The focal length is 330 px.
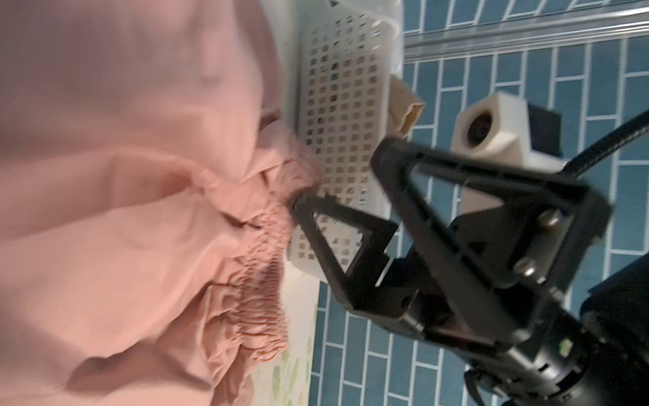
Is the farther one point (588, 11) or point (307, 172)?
point (588, 11)

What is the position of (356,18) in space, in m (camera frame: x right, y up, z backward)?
(0.027, 0.175, -0.385)

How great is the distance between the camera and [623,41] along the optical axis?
653 mm

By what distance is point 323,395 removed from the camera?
66.3cm

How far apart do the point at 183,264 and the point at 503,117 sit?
0.179 meters

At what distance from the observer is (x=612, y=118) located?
0.642 meters

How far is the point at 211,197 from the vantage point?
0.165 m

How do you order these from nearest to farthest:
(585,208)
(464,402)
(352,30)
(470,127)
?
1. (585,208)
2. (470,127)
3. (352,30)
4. (464,402)

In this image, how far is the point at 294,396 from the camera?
1.689 feet

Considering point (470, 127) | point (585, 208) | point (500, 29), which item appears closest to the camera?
point (585, 208)

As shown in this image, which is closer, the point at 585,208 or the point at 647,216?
the point at 585,208

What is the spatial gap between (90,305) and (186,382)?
65mm

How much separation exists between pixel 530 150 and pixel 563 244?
0.082m

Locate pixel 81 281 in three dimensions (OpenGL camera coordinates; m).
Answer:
(-0.093, -0.028, -0.110)

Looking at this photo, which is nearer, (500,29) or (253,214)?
(253,214)

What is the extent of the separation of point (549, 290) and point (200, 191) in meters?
0.140

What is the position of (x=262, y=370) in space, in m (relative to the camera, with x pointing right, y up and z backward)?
(-0.072, -0.183, -0.365)

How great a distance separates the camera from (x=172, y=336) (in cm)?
16.5

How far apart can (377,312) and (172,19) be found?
16.5 cm

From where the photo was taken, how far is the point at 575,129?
0.655m

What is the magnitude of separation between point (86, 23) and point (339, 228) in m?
0.171

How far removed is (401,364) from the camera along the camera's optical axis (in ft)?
2.107

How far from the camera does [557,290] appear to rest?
12.8cm
